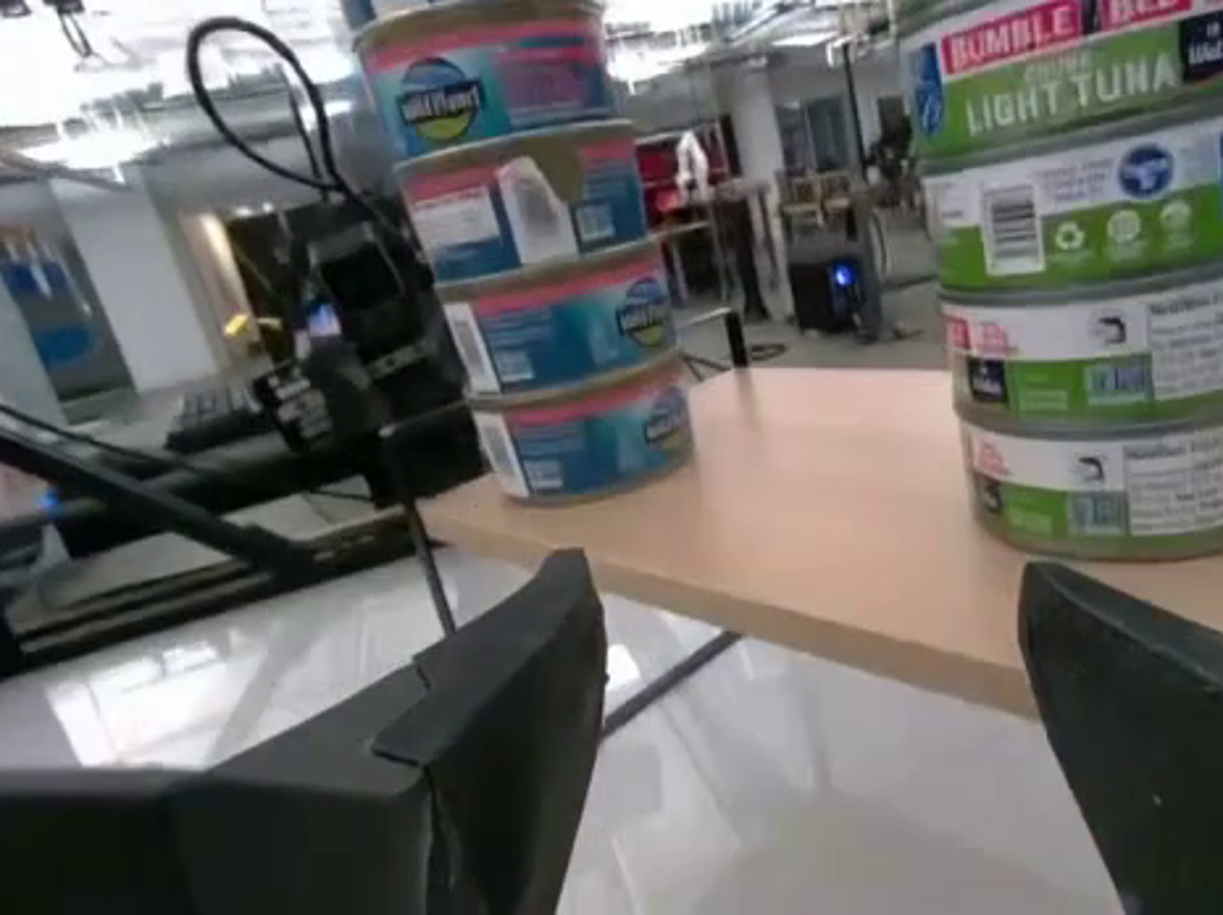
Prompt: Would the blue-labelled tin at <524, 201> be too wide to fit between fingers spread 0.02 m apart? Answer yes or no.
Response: yes

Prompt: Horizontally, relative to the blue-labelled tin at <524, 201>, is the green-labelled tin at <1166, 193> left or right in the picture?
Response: right

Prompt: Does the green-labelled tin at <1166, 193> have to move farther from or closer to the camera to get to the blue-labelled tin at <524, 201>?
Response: farther

